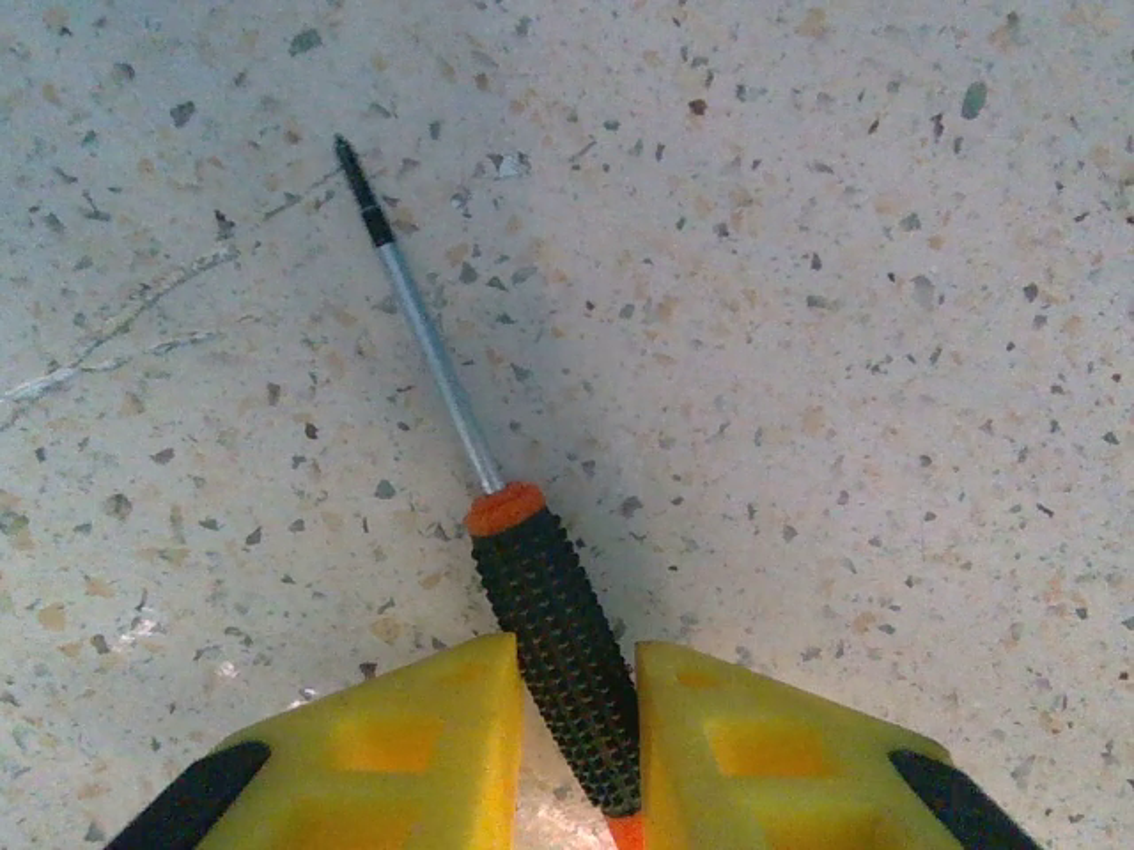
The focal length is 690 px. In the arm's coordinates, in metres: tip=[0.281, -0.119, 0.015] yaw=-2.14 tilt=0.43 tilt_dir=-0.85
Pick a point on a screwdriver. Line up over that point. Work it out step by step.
Screwdriver: at (541, 611)
Where the gripper would land: (576, 677)
Error right in the picture ~ -0.005 m
Error up in the picture ~ 0.010 m
Picture right, in the arm's axes = (cos(yaw), sin(yaw)) = (cos(-2.14), sin(-2.14)) = (-0.539, -0.842)
Picture up, in the arm's axes = (-sin(yaw), cos(yaw)) = (0.842, -0.539)
Move = error right * picture right + error up * picture up = -0.005 * (-0.539, -0.842) + 0.010 * (0.842, -0.539) = (0.011, -0.001) m
Target = tip + move = (0.281, -0.119) + (0.011, -0.001) = (0.292, -0.120) m
Length of the move = sqrt(0.011**2 + (-0.001)**2) = 0.011 m
Already lined up (within 0.02 m)? 0.011 < 0.02, so yes
